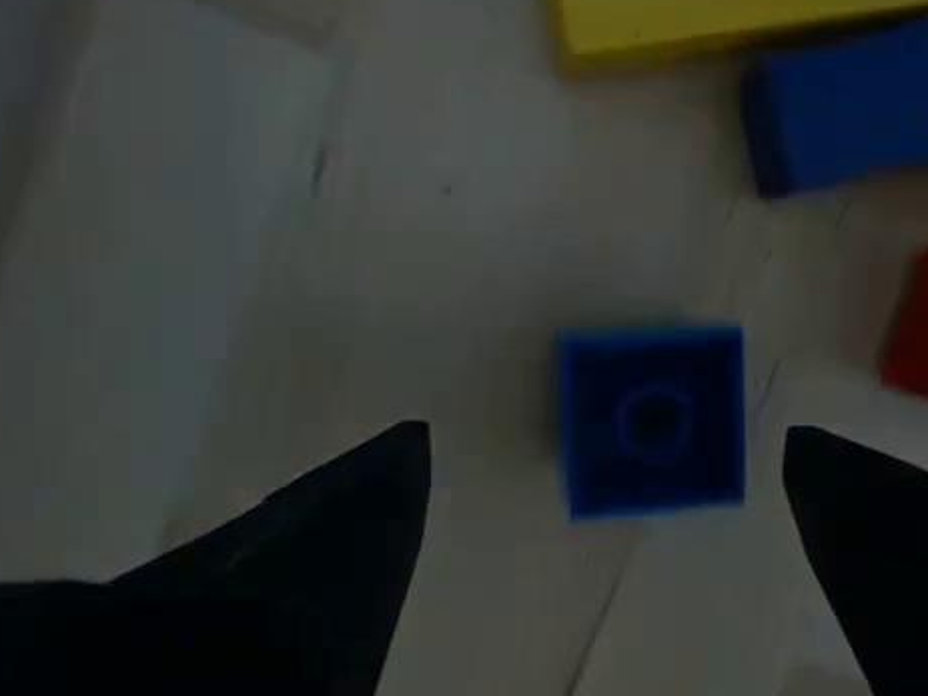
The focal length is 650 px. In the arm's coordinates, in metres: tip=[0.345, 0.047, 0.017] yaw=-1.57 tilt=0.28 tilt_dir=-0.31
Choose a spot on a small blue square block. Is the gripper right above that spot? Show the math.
Small blue square block: at (652, 420)
Going straight down, the gripper lands at: (605, 435)
Gap right in the image ≈ 0.008 m
Gap up in the image ≈ 0.003 m
Image right, in the arm's axes = (cos(yaw), sin(yaw)) = (cos(-1.57), sin(-1.57)) = (0.001, -1.000)
Image up, in the arm's axes = (-sin(yaw), cos(yaw)) = (1.000, 0.001)
Move = gap right × image right + gap up × image up = 0.008 × (0.001, -1.000) + 0.003 × (1.000, 0.001) = (0.003, -0.008) m
Target = tip + move = (0.345, 0.047) + (0.003, -0.008) = (0.348, 0.039) m
Distance to move = √(0.003² + (-0.008)²) = 0.009 m
Lined up (within 0.02 m)? 0.009 < 0.02, so yes
